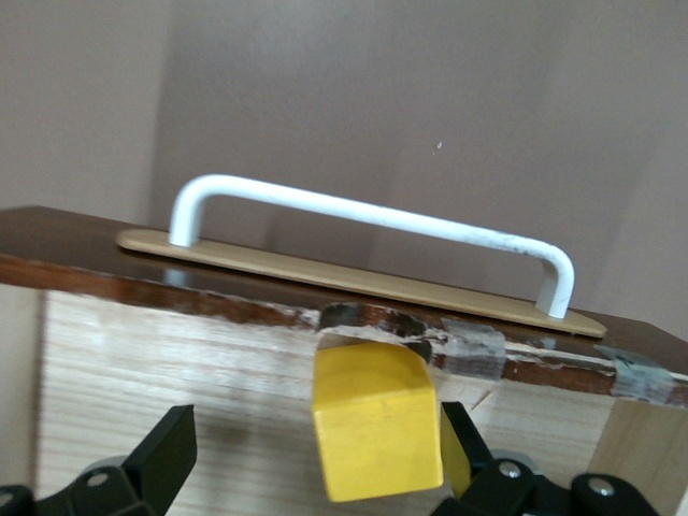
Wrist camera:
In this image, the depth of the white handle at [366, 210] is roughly 160 millimeters.
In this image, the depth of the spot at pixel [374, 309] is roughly 146 millimeters.
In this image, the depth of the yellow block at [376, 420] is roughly 151 millimeters.
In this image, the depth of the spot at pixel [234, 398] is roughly 209 millimeters.
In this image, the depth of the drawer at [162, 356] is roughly 202 millimeters.
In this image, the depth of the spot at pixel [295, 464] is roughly 220 millimeters.
